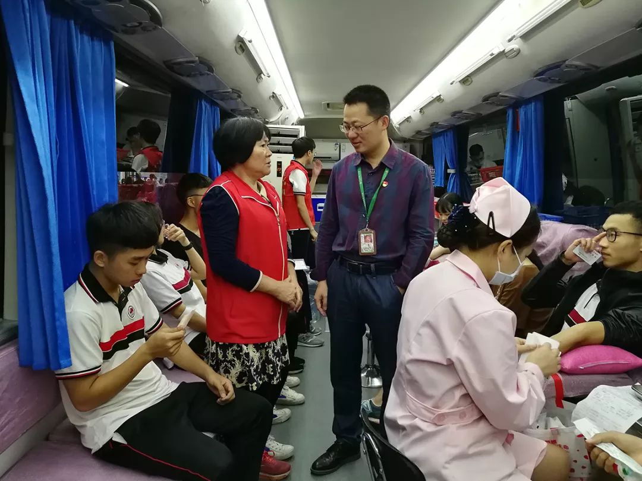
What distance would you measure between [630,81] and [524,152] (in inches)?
42.1

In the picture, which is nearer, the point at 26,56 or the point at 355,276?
the point at 26,56

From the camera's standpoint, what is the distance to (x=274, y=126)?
6.21m

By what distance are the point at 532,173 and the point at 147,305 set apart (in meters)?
4.00

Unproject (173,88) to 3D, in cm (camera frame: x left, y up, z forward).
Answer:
(136, 140, 378)

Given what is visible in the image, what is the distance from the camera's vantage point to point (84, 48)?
191 cm

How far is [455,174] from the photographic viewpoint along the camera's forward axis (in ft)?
23.4

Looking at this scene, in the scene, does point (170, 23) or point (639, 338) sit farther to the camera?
point (170, 23)

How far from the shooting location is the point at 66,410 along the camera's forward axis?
4.83ft

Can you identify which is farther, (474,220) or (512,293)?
(512,293)

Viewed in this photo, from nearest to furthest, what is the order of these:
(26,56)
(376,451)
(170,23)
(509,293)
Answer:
(376,451) < (26,56) < (170,23) < (509,293)

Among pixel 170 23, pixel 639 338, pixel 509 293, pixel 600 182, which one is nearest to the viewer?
pixel 639 338

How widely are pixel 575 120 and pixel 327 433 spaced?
382 cm

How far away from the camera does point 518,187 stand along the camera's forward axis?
4387 millimetres

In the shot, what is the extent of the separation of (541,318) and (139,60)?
3373mm

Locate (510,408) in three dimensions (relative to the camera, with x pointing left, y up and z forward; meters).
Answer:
(-0.53, -0.47, 1.14)

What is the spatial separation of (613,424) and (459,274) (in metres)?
0.80

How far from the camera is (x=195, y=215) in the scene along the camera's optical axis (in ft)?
9.14

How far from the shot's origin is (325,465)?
6.97 ft

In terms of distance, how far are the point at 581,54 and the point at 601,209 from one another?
5.29 feet

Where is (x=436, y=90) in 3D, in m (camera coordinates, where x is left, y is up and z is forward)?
(-1.40, 1.83, 4.99)

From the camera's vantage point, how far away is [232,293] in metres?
1.76

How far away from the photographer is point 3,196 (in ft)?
5.40
